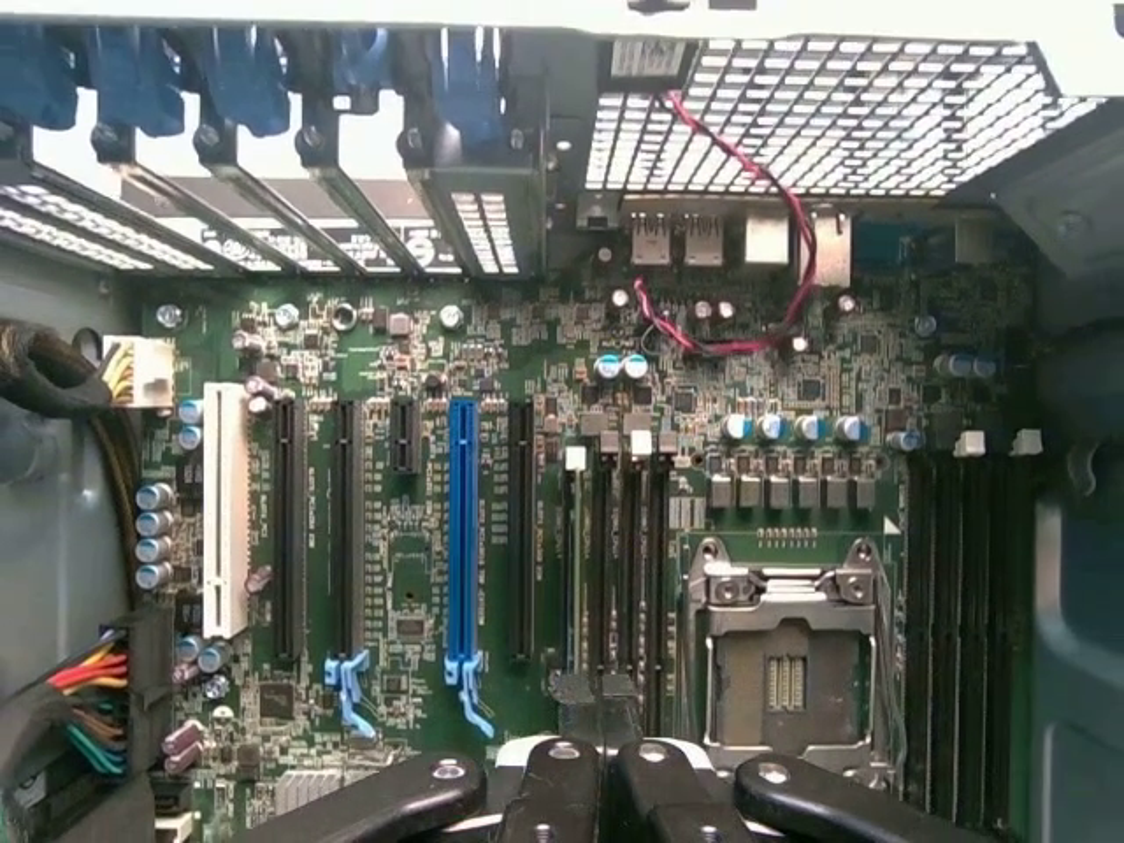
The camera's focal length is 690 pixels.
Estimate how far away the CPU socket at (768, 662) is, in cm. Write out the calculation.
Real size ≈ 6.7 cm
Edge pixels: (693, 664), (878, 660)
Size in the image = √((878 - 693)² + (664 - 660)²) = 185 px
Distance = focal length × real size / size in the image = 690 × 6.7 / 185 = 25.0 cm
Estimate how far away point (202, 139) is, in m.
0.14
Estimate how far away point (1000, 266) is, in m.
0.25
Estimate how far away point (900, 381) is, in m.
0.25
